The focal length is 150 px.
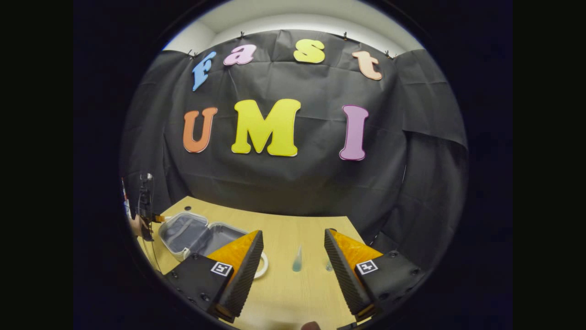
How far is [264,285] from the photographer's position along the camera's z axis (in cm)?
35.9

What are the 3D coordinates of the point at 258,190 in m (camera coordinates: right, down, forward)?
(-0.183, 0.074, 0.839)

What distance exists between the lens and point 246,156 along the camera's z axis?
0.785 metres

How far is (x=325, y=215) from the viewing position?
33.87 inches

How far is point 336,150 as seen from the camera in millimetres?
737

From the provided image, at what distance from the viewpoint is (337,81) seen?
2.056ft

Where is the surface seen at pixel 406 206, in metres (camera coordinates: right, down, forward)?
(0.780, 0.204, 0.774)

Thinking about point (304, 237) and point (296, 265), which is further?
point (304, 237)

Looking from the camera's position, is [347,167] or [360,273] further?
[347,167]

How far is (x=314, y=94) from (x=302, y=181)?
21.11 inches

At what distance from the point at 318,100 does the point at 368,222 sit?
2.948 feet

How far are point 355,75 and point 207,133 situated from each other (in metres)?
0.963

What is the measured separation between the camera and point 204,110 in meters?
0.727

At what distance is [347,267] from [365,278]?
21mm

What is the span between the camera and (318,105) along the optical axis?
0.679 meters

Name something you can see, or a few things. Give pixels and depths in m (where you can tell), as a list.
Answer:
- small blue-green tube [297, 261]: 0.438 m
- tabletop [283, 293]

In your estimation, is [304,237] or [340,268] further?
[304,237]

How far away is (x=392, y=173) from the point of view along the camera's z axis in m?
0.761
